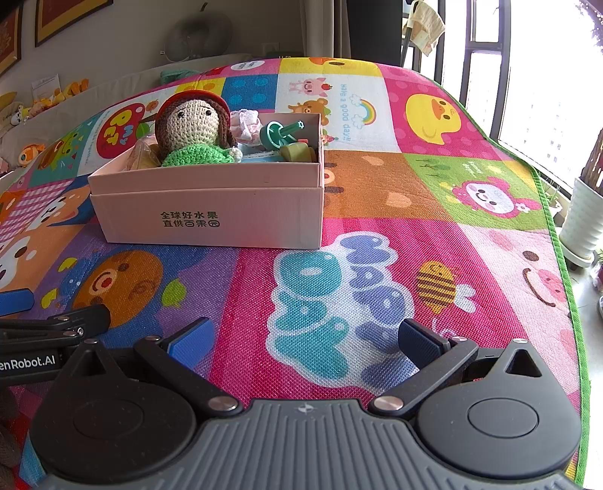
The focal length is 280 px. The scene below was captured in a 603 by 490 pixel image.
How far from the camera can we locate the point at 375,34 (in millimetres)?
776

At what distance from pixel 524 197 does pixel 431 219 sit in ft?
0.63

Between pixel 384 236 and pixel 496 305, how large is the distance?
0.11 m

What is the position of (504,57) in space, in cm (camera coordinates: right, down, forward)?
(175.3, -174.4, 152.6)

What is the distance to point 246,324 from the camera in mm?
159

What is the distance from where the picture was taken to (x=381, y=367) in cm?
13.7

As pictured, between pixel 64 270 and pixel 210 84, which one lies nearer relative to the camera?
pixel 64 270

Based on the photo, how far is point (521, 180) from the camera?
0.33 meters

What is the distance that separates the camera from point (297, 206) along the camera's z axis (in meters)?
0.19

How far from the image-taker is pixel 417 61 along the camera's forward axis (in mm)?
2789

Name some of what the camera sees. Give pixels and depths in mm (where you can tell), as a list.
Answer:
- white planter [584,222]
- pink cardboard box [211,215]: 197 mm
- teal toy [281,131]: 262 mm
- colourful play mat [377,226]: 242 mm
- crocheted doll [192,131]: 217 mm

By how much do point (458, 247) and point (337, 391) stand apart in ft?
0.56

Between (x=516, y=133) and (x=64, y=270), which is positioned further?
(x=516, y=133)

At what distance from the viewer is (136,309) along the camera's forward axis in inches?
6.44

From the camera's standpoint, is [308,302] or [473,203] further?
[473,203]

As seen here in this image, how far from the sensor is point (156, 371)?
65 mm

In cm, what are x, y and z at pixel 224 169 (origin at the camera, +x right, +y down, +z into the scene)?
(-5.4, -5.7, 17.6)

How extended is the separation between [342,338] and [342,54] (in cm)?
91.7
